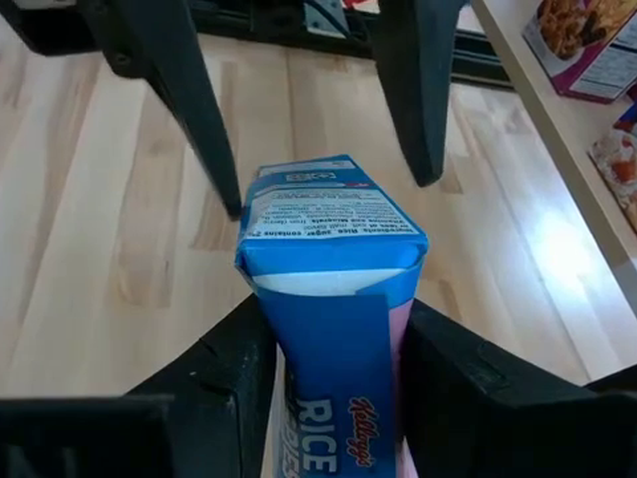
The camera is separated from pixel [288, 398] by 8.9 cm.
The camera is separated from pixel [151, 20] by 11.2 cm.
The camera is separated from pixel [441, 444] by 7.3 cm.
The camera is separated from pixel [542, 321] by 36.3 cm.
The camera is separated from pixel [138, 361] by 26.3 cm.
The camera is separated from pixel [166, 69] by 11.3 cm.
